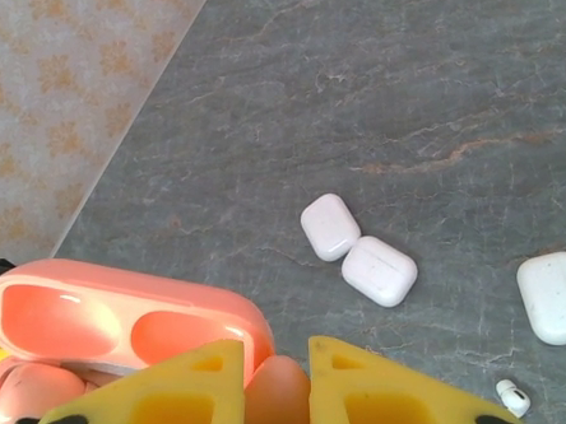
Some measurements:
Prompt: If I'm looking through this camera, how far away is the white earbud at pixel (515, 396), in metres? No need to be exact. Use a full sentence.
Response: Relative to the camera, the white earbud at pixel (515, 396) sits at a depth of 0.33 metres.

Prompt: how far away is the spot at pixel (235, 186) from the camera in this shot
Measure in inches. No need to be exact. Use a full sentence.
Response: The spot at pixel (235, 186) sits 21 inches from the camera.

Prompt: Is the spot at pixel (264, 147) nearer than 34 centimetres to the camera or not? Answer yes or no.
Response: no

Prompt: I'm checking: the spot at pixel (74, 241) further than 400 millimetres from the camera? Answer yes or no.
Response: yes

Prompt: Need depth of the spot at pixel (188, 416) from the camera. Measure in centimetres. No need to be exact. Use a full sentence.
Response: In this image, the depth of the spot at pixel (188, 416) is roughly 7 centimetres.

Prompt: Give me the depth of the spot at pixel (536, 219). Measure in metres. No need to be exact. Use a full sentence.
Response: The distance between the lens and the spot at pixel (536, 219) is 0.38 metres.

